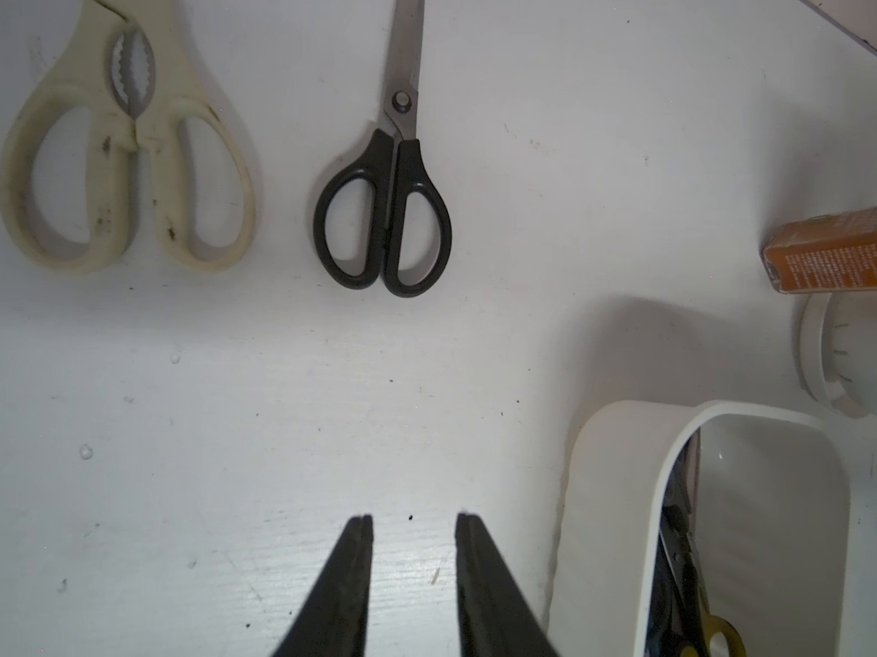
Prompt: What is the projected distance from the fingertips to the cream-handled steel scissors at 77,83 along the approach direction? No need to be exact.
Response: 10 centimeters

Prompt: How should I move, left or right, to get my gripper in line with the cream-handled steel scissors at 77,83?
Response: left

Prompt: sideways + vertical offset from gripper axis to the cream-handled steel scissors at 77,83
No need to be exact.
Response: left: 13 centimeters, then up: 10 centimeters

